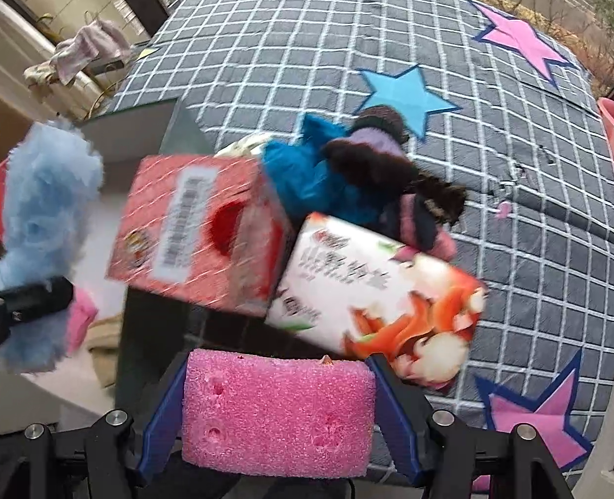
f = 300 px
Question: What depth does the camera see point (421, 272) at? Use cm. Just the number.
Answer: 20.9

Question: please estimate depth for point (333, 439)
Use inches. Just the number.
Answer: 3.5

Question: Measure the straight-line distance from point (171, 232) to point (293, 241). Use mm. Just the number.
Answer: 113

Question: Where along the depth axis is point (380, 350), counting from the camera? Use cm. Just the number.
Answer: 19.9

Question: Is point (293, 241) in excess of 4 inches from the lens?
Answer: Yep.

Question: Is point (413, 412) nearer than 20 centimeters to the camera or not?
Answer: Yep.

